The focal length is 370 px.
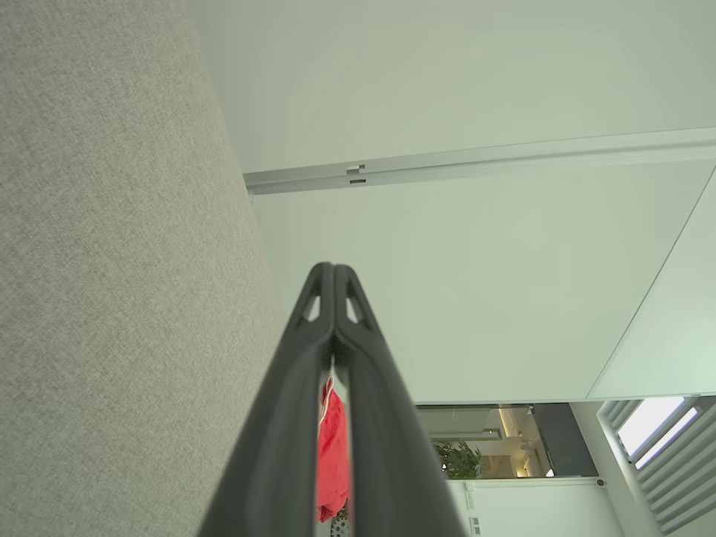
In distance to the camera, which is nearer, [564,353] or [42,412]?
[42,412]

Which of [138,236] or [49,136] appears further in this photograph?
[138,236]

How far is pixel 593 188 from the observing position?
2.460ft

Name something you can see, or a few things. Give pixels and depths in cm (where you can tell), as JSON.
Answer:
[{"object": "window", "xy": [652, 422]}, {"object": "pale wall", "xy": [478, 283], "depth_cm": 94.3}]

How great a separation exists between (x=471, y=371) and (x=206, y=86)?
3.720 ft

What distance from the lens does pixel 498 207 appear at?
792 mm

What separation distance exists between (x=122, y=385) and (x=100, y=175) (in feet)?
0.362

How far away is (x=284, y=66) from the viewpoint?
0.599 meters

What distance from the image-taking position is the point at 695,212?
78.3 cm

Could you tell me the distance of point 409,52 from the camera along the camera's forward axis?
593mm

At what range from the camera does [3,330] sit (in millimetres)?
121

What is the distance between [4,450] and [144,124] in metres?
0.175

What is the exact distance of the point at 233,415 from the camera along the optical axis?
309 millimetres

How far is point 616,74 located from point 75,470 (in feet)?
2.689

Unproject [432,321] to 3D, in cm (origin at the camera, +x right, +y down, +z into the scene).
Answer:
(20.5, 14.4, 104.1)

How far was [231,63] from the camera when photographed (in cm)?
59.1

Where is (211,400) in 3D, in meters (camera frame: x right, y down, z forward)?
(-0.113, 0.101, 0.272)

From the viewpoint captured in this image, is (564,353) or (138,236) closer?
(138,236)
